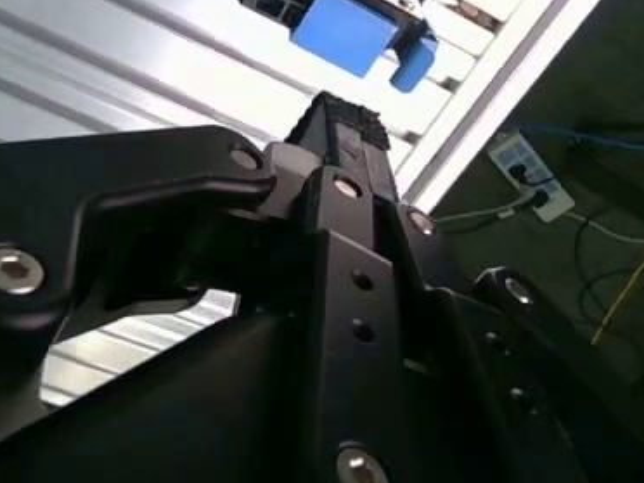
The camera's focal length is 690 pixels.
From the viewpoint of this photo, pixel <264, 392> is 0.082 meters away.
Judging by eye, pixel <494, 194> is 1.456 meters from the camera.
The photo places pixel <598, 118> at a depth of 1.334 meters.
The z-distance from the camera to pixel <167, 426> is 0.071 meters.
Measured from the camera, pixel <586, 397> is 0.107 meters away.
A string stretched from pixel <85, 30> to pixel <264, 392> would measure 0.326 meters.
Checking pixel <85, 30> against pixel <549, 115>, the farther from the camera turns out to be pixel <549, 115>.
